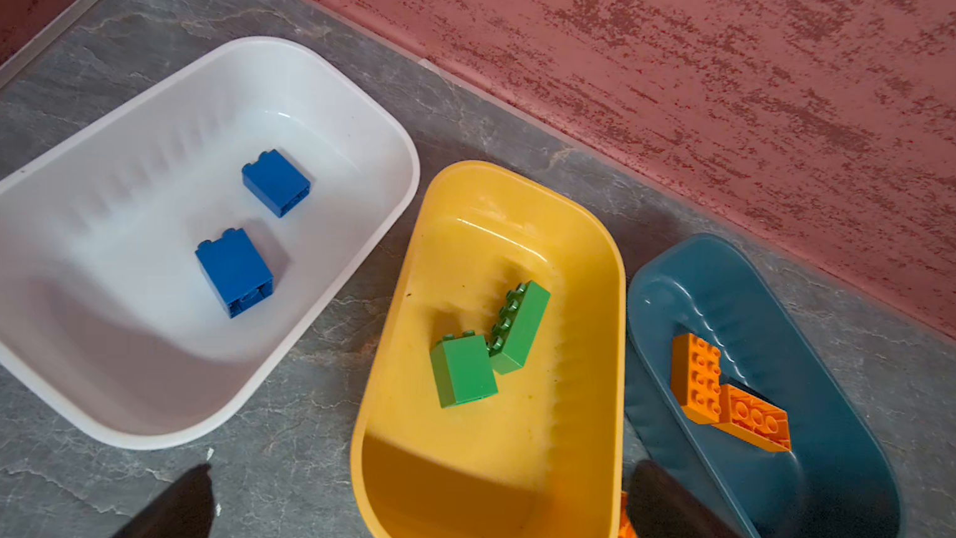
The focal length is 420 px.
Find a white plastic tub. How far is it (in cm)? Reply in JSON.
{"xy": [74, 287], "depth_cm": 26.1}
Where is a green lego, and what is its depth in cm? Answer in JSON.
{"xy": [465, 378], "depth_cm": 28.1}
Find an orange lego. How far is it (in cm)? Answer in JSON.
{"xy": [694, 357], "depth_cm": 36.4}
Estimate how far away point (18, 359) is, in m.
0.19
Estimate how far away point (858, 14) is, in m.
0.32
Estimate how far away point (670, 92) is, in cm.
41.0
